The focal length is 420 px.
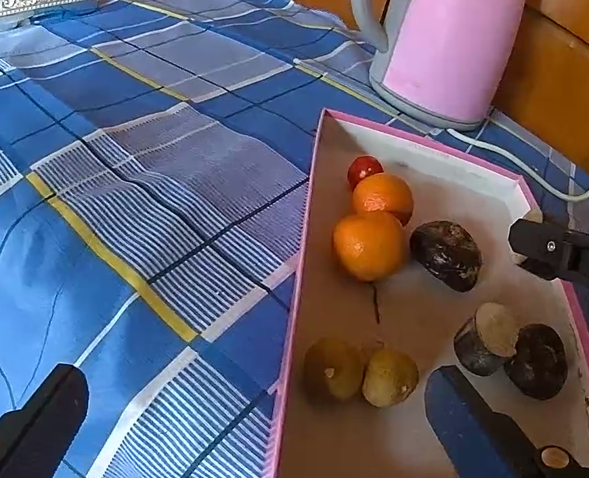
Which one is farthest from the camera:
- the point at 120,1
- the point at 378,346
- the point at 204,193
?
the point at 120,1

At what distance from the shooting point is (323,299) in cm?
21.8

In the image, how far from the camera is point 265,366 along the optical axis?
0.606 feet

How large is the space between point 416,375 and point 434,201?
17.4cm

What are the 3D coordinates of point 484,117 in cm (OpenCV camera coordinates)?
(22.2, -14.0, 43.3)

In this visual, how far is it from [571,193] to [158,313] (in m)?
0.473

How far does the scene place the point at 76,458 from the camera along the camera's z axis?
16.8 centimetres

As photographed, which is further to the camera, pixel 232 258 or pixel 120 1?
pixel 120 1

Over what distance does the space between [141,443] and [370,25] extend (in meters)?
0.408

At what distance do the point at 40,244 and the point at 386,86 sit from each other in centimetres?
36.6

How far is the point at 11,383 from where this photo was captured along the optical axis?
18.9 cm

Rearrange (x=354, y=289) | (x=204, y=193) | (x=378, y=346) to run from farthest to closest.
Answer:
1. (x=204, y=193)
2. (x=354, y=289)
3. (x=378, y=346)

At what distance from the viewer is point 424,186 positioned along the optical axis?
0.322 m

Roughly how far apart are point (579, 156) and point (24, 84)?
2.264 ft

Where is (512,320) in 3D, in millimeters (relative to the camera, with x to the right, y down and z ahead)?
(123, 45, 207)

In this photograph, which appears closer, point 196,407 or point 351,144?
point 196,407

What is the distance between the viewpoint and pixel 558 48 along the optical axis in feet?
1.460

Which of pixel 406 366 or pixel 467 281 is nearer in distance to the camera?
pixel 406 366

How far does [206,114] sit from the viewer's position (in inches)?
13.14

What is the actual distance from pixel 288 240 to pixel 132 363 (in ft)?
0.380

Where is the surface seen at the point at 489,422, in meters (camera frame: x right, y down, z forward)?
(0.046, 0.042, 0.082)

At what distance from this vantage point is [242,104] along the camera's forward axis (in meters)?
0.359

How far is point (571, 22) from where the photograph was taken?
0.414 m
